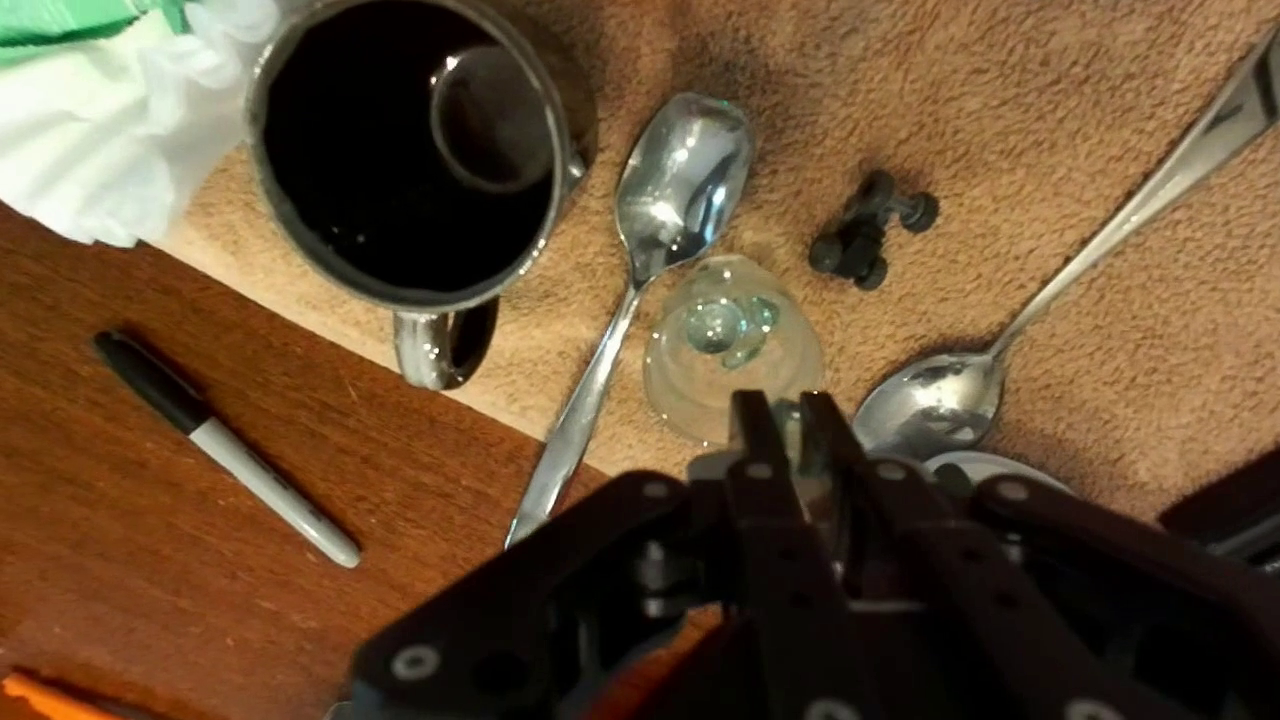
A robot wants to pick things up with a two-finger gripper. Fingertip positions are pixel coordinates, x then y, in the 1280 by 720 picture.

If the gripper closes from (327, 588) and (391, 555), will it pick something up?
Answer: No

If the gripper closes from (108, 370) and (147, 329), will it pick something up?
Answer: No

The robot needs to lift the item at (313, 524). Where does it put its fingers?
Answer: [[216, 469], [260, 433]]

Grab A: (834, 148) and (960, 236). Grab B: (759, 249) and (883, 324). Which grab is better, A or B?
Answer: A

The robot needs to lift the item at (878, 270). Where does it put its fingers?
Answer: [[802, 170], [962, 258]]

